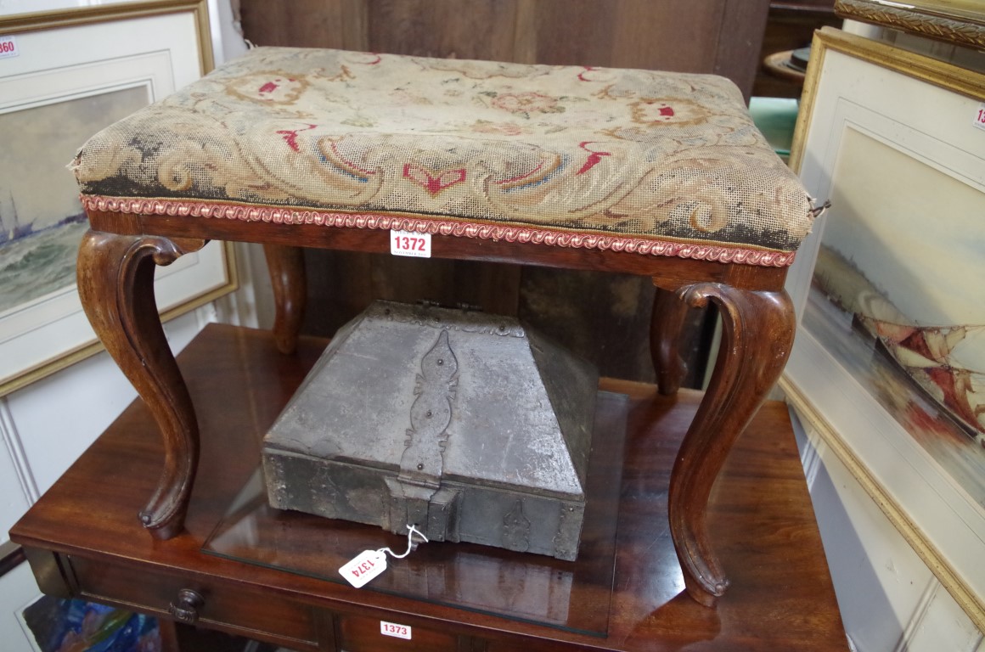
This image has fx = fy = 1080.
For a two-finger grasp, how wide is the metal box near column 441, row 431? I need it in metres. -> Roughly 0.244 metres
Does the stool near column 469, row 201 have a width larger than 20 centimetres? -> Yep
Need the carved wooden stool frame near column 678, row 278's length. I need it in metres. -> Roughly 0.499 metres
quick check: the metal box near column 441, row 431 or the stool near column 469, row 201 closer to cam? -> The stool
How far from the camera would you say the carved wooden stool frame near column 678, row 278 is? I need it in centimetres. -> Roughly 73.3 centimetres
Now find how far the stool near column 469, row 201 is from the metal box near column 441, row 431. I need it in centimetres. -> Roughly 20.3 centimetres
